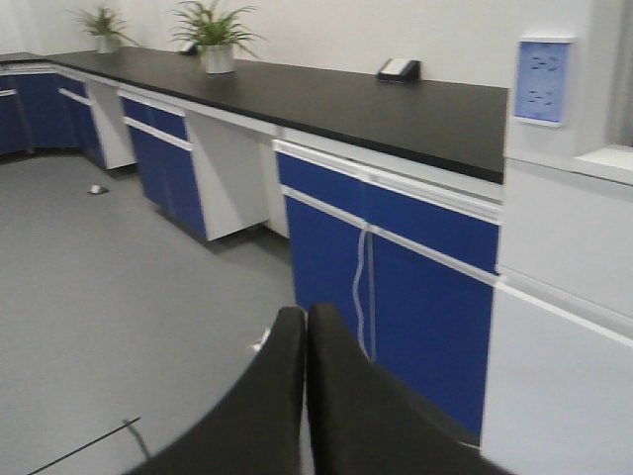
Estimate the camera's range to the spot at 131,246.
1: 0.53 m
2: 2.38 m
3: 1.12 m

2

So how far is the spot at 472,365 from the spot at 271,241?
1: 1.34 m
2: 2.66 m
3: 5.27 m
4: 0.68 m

1

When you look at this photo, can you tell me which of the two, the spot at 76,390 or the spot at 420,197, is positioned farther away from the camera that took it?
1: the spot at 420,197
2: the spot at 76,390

2

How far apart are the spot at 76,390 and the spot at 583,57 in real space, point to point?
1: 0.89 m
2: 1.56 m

2

